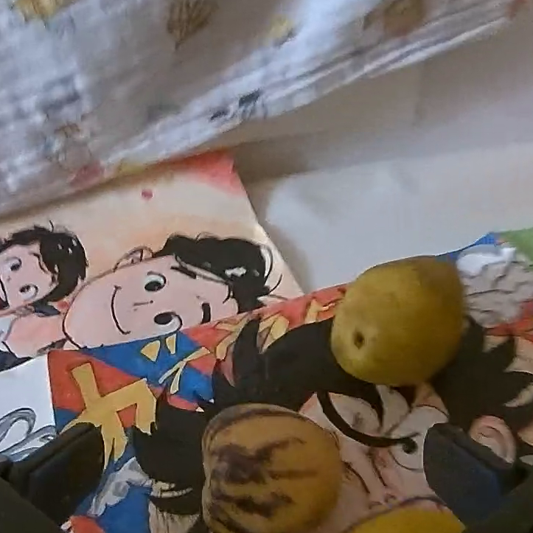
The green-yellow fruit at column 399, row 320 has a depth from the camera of 0.216 m.
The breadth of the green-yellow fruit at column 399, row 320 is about 0.056 m.
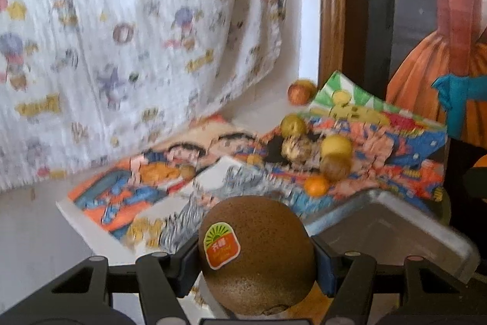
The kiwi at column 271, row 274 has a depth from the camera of 0.111 m.
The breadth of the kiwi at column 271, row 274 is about 0.050 m.
